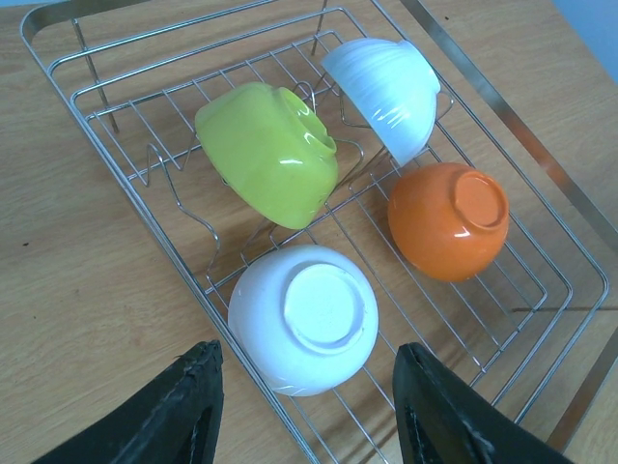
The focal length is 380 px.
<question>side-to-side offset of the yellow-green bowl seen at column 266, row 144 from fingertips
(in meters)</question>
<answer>0.027 m to the left</answer>
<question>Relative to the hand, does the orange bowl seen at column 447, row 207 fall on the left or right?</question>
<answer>Right</answer>
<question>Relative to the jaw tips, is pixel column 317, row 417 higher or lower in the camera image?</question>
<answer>Lower</answer>
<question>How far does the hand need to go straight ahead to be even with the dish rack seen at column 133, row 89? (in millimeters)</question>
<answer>299 mm</answer>
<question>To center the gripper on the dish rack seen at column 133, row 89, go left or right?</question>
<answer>Left</answer>
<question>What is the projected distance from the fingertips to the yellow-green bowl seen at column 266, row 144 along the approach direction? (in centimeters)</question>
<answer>15.9 cm</answer>
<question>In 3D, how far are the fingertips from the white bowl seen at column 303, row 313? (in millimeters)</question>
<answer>146 mm</answer>
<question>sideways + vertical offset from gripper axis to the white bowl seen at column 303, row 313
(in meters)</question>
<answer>0.004 m to the left / 0.081 m down</answer>
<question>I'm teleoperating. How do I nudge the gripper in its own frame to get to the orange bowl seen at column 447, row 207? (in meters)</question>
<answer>0.113 m to the right / 0.048 m down / 0.220 m forward</answer>
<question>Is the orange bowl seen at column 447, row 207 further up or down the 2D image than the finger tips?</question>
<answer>Up</answer>
